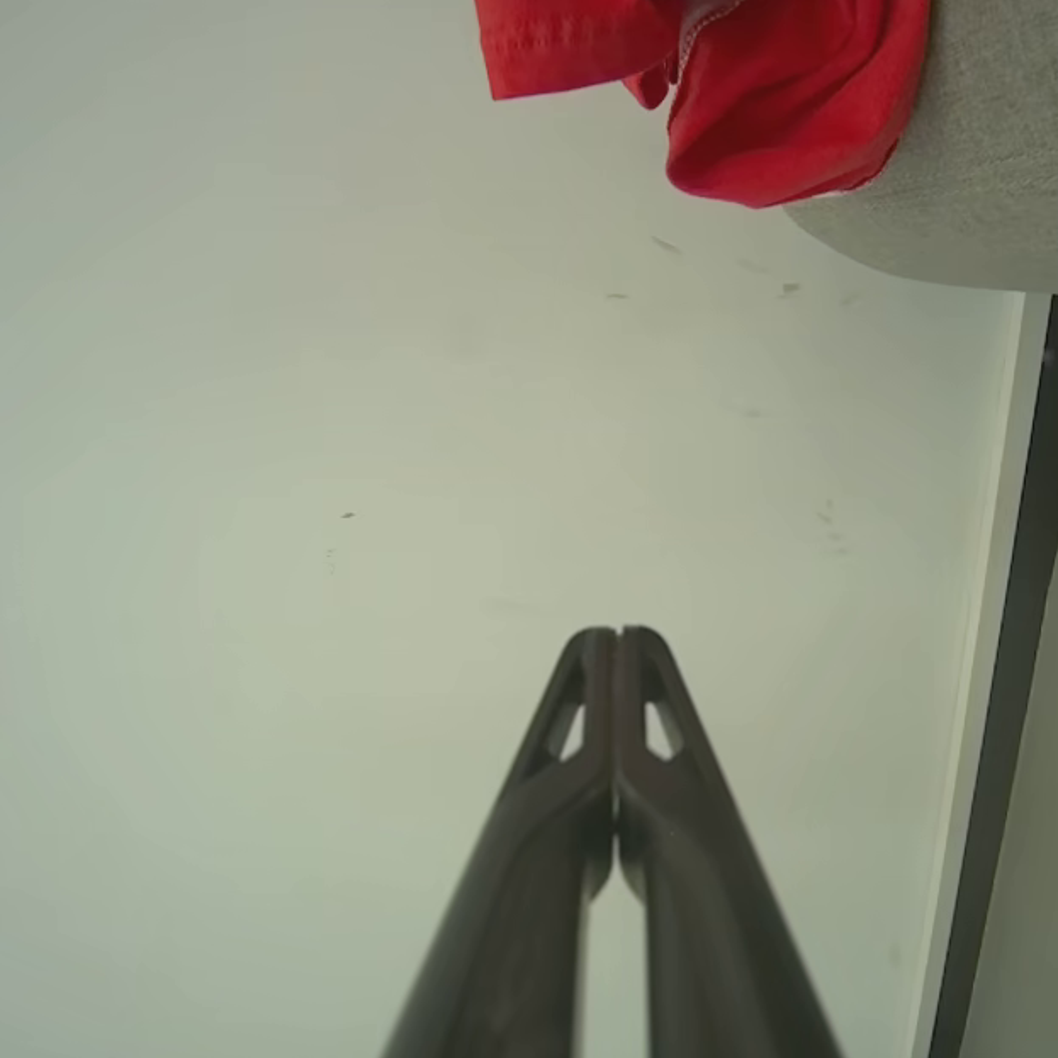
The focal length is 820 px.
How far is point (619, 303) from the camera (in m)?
0.582
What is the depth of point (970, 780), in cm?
79.6
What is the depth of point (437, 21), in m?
0.497
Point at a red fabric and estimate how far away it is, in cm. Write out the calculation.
Position in the image: (795, 78)
Edges: (489, 80), (917, 80)
Span in pixels = 917 − 489 = 428 px
Physical span ≈ 12.3 cm
Depth = focal length × physical span / span in pixels = 820 × 12.3 / 428 = 23.6 cm
